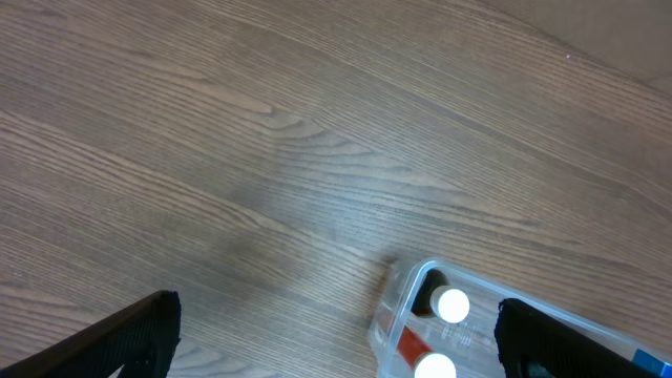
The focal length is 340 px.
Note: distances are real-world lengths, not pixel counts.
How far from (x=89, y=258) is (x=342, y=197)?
285mm

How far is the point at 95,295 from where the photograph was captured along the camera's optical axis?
36.3cm

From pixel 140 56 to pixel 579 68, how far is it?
22.71 inches

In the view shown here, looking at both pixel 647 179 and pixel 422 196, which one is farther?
pixel 647 179

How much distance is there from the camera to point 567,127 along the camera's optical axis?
1.540 ft

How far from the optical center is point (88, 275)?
1.191 feet

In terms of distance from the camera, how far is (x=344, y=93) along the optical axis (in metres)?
0.423

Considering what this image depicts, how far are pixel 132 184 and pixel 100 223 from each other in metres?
0.053

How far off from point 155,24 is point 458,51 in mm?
377

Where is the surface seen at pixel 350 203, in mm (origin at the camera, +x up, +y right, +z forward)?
(-16, 15, 413)

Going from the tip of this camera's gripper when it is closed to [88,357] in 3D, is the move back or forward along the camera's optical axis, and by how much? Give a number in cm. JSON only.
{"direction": "back", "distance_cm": 3.3}

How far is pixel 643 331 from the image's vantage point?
46.4 cm

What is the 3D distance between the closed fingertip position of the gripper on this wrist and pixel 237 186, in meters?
0.322

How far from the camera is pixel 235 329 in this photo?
383 millimetres

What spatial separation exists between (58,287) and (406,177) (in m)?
0.407

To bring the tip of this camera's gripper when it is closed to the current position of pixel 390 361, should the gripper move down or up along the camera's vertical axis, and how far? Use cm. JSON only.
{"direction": "down", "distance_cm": 12.4}

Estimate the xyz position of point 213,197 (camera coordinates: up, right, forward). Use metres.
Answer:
(-0.009, -0.142, 0.389)

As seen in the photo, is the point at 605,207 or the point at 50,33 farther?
the point at 605,207

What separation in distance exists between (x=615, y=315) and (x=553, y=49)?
0.376m

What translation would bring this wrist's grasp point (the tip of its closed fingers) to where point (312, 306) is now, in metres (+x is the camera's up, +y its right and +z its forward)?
(-0.102, -0.029, 0.302)

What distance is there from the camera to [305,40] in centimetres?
42.0

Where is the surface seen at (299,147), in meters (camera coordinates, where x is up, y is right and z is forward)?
(0.051, -0.046, 0.409)

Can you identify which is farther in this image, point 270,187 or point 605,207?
point 605,207

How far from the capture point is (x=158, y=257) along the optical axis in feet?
1.231

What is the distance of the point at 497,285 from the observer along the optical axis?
410mm
